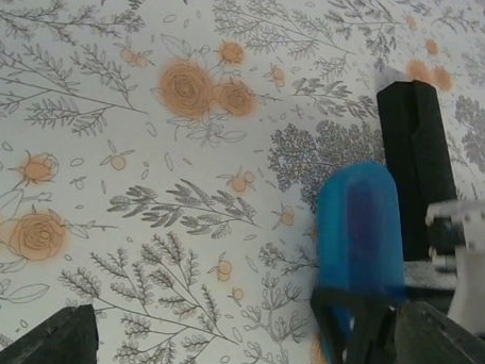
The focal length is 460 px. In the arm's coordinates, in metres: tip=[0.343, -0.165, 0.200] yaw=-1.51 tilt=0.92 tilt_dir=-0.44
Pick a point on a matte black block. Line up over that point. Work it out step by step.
Matte black block: pixel (414, 153)
Spot straight below the gripper: (58, 327)
Gap right in the image ≈ 0.272 m
Gap up in the image ≈ 0.142 m
Image right, in the arm's axes = (cos(yaw), sin(yaw)) = (cos(-1.51), sin(-1.51)) = (0.061, -0.998)
Image up, in the arm's axes = (-sin(yaw), cos(yaw)) = (0.998, 0.061)
Move = gap right × image right + gap up × image up = 0.272 × (0.061, -0.998) + 0.142 × (0.998, 0.061) = (0.158, -0.263) m
New position = tip + move = (0.343, -0.165) + (0.158, -0.263) = (0.501, -0.428) m
Distance to move = √(0.158² + (-0.263)²) = 0.307 m
Already lined up (within 0.02 m)? 0.307 ≥ 0.02, so no
